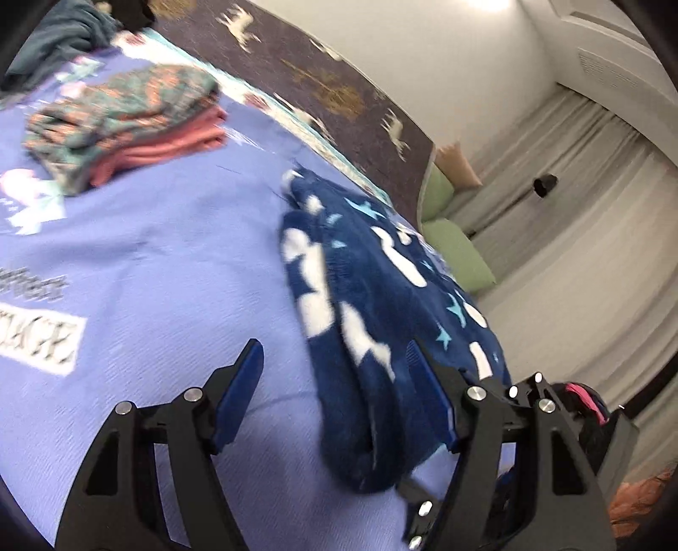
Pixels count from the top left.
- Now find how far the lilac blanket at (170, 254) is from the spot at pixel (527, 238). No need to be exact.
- About 171 cm.
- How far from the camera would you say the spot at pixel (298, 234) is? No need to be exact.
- About 21 cm.
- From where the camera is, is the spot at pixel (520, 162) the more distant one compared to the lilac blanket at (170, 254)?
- Yep.
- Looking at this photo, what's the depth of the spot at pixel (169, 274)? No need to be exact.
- About 13 cm.
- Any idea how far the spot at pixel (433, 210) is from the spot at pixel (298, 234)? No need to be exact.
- About 163 cm.
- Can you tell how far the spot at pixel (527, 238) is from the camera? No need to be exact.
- About 126 cm.
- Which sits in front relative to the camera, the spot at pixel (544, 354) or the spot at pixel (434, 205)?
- The spot at pixel (544, 354).
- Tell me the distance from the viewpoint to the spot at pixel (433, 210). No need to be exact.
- About 163 cm.
